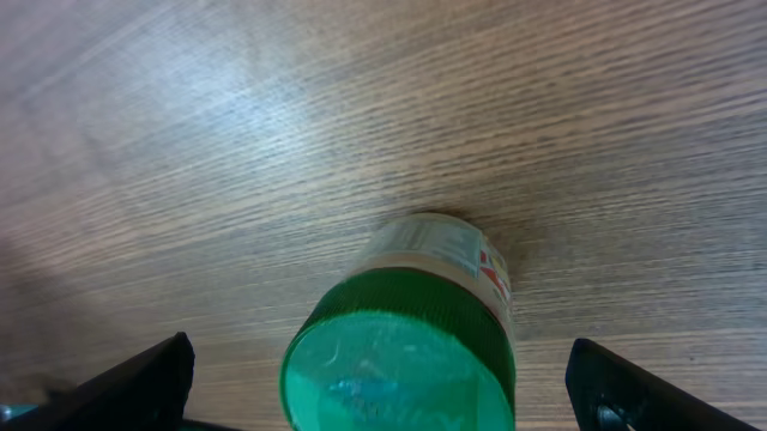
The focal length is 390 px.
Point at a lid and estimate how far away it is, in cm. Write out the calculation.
Pixel: (398, 364)
Opposite edges: (288, 349), (509, 349)
Span in the image = 509 - 288 = 221 px
True span ~ 6.1 cm
Depth = focal length * true span / span in the image = 390 * 6.1 / 221 = 10.8 cm
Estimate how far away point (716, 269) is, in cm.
14.8
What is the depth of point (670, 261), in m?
0.151
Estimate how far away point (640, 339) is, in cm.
16.3
